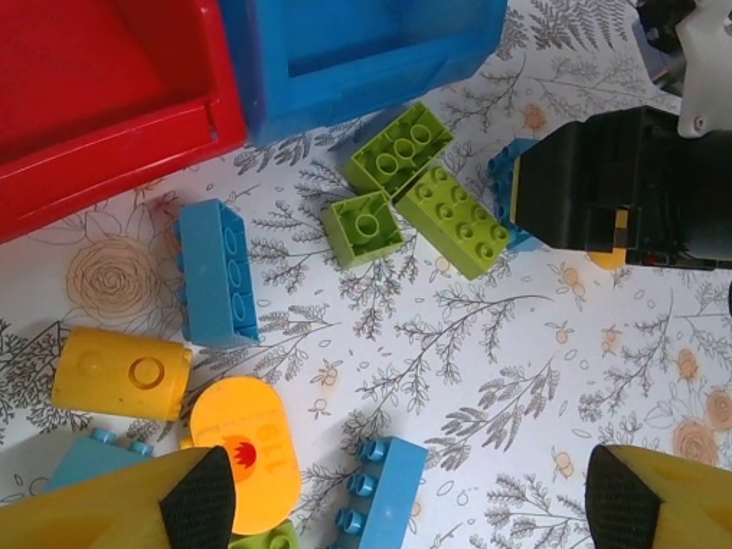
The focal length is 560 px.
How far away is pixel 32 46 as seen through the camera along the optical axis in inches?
11.10

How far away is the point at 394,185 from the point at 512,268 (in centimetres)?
9.3

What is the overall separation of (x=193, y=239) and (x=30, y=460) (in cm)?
11.0

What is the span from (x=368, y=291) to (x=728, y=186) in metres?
0.177

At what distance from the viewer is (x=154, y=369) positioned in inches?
9.05

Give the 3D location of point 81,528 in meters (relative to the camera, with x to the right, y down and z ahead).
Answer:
(-0.036, 0.032, 0.073)

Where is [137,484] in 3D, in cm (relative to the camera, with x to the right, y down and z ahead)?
(-3.1, 2.9, 7.9)

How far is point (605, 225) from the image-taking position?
0.249m

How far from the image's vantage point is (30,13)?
0.940ft

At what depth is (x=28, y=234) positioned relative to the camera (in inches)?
9.25

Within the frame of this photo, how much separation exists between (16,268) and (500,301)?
249 mm

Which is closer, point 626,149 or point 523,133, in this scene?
point 626,149

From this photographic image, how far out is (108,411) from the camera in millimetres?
233

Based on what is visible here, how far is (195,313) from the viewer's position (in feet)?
0.804

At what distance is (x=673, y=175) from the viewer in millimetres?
233

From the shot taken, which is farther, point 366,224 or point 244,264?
point 366,224

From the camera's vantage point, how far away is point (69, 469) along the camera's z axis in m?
0.212

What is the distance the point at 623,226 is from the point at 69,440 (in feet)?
0.835

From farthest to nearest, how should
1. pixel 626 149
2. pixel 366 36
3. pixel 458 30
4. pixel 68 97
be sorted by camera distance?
1. pixel 366 36
2. pixel 458 30
3. pixel 68 97
4. pixel 626 149

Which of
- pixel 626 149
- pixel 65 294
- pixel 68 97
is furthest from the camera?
pixel 68 97

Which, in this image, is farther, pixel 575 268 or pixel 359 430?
pixel 575 268

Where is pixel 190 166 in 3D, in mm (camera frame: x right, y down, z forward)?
(-82, -51, 268)

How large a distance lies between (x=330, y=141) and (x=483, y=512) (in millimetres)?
221
